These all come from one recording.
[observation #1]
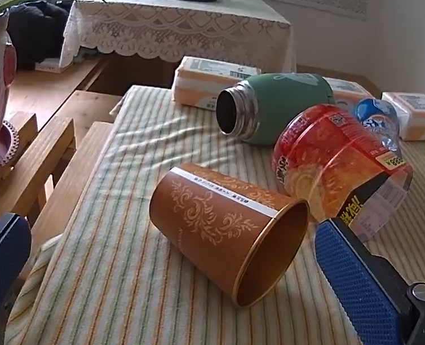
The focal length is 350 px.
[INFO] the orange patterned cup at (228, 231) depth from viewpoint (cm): 18
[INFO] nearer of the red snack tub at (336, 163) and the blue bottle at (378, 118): red snack tub
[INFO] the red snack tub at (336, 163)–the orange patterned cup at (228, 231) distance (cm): 11
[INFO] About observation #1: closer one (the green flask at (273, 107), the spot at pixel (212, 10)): green flask at (273, 107)
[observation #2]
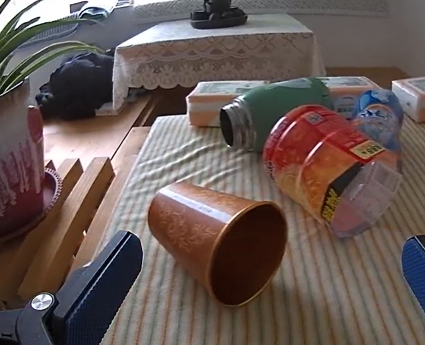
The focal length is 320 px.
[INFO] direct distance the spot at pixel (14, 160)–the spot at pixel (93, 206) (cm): 13
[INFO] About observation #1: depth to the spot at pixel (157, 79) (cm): 122
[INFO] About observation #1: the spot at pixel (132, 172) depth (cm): 30
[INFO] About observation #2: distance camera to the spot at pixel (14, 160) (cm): 27
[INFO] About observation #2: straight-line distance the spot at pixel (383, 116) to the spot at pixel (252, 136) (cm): 14
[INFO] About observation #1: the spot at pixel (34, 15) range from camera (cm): 110
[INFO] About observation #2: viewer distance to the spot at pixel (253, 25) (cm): 115
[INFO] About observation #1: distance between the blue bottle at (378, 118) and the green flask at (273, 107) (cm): 12
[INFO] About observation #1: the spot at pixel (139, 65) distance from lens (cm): 122
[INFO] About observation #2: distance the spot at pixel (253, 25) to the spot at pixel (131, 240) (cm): 122
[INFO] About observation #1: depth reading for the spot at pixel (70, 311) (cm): 18
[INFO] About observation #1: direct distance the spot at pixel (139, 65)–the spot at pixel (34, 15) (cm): 47
